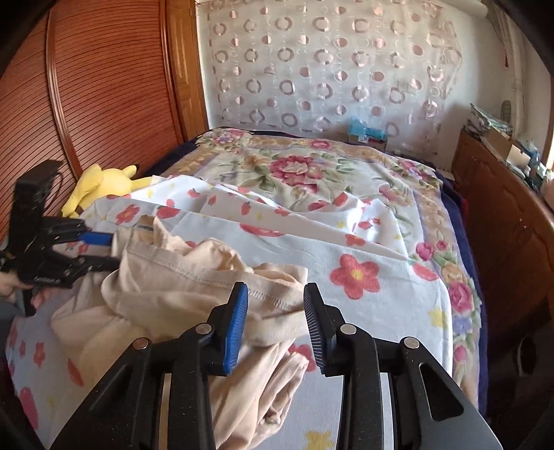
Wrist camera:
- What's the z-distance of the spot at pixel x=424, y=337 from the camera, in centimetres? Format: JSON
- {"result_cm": 15.1}
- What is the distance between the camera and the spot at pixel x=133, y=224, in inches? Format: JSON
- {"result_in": 11.5}
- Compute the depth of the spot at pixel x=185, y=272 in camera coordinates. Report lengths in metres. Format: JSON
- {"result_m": 0.164}
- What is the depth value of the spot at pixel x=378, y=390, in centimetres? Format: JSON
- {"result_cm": 4.4}
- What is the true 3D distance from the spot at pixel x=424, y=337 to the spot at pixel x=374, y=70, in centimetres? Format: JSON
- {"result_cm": 183.1}
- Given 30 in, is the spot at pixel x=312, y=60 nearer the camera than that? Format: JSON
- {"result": false}
